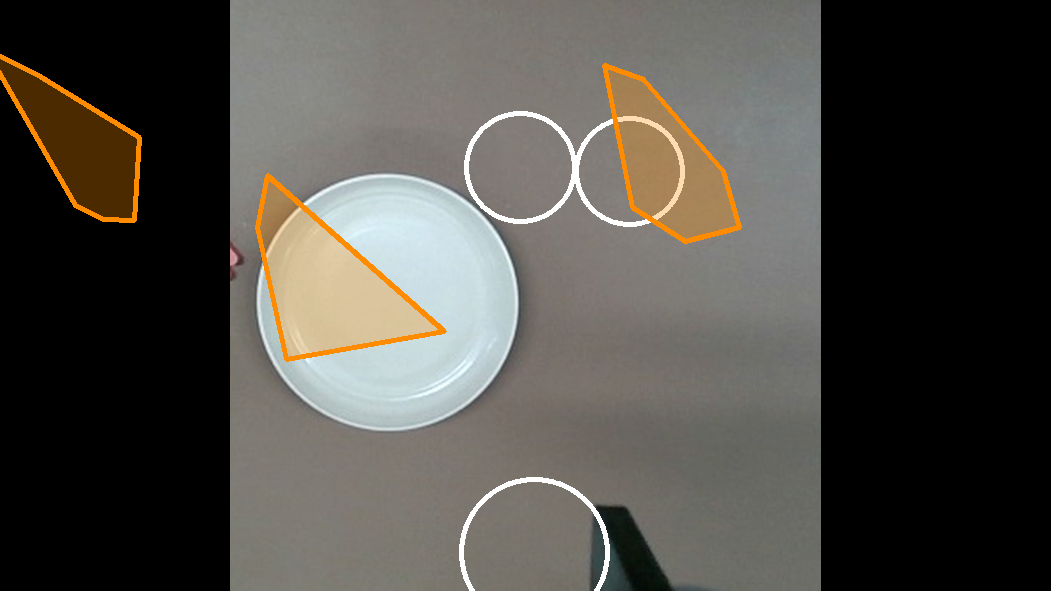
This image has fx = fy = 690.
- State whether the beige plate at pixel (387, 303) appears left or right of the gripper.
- Should be left.
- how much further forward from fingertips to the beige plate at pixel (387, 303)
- Approx. 38.2 centimetres.
